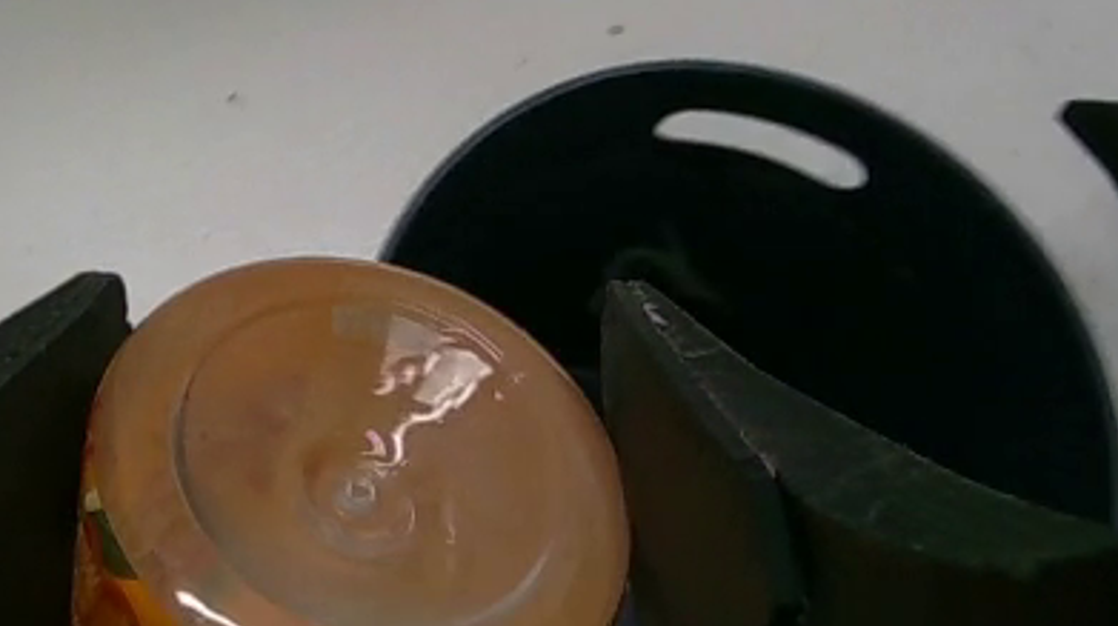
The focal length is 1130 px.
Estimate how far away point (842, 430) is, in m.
0.093
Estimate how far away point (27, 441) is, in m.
0.110
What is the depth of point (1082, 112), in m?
0.455
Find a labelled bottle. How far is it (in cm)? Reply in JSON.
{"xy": [350, 555], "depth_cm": 11.5}
